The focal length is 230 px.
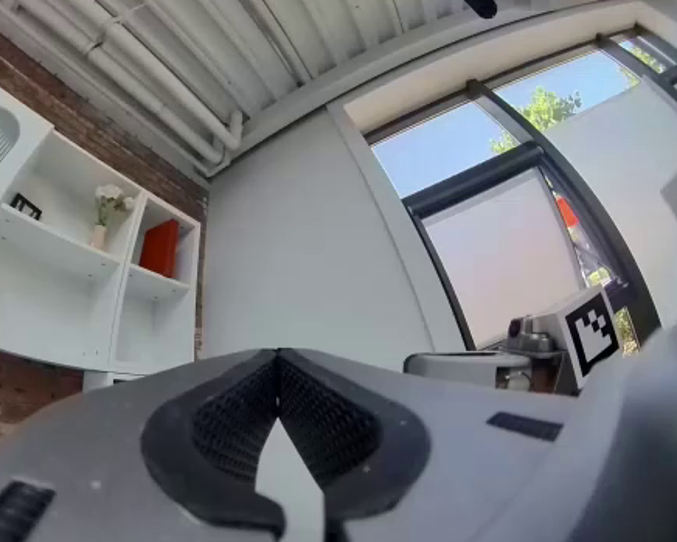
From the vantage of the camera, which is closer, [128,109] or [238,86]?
[128,109]

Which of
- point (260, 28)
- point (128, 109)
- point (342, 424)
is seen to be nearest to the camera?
point (342, 424)

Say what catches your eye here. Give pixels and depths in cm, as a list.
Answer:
- red book [159,249]: 73.8 cm

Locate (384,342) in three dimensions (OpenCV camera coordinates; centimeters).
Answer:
(17.1, 26.1, 88.4)

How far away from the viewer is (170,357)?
0.735m

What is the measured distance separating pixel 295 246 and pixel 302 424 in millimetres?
1083

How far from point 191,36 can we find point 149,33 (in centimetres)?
28.1

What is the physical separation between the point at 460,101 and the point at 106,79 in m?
2.350

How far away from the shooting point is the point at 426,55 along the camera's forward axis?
1258 millimetres

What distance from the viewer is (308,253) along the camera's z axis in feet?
3.634

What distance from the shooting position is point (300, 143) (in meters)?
1.404

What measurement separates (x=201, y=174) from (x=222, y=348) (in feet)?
4.494

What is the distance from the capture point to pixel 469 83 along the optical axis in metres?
1.414

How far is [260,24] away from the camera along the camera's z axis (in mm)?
925

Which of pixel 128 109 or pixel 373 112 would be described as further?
pixel 373 112

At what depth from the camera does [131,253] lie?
1.892 ft

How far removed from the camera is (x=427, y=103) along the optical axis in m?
1.515

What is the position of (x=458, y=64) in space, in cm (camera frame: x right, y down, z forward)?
(96.8, -139.4, 127.5)
